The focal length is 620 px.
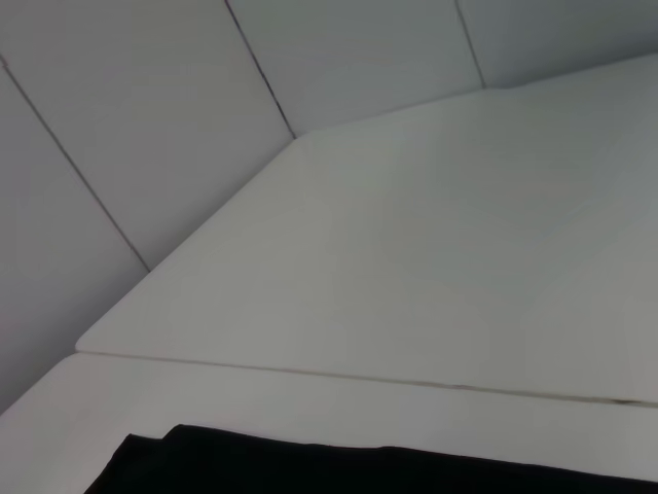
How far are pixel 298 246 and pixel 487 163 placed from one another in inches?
9.87

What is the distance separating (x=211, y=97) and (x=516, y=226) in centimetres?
64.5

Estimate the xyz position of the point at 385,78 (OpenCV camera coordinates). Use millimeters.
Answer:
(82, -278, 1023)

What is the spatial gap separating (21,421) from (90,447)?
167mm

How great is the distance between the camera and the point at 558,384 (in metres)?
0.41

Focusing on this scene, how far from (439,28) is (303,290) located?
0.48m

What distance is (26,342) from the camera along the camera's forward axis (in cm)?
84.8

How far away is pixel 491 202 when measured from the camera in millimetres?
658

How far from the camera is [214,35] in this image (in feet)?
3.47

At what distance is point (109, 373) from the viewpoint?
2.359ft

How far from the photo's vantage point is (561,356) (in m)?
0.43

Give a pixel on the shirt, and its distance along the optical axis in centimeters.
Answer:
[360,468], 42.3 centimeters

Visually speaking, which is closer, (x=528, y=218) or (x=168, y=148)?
(x=528, y=218)

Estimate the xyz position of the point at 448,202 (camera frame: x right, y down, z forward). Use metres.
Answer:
(0.128, -0.052, 0.702)

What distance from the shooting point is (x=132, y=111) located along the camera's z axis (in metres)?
0.95

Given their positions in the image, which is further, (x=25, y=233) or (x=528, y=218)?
(x=25, y=233)

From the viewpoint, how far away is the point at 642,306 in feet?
1.44

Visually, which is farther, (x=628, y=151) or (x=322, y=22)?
(x=322, y=22)
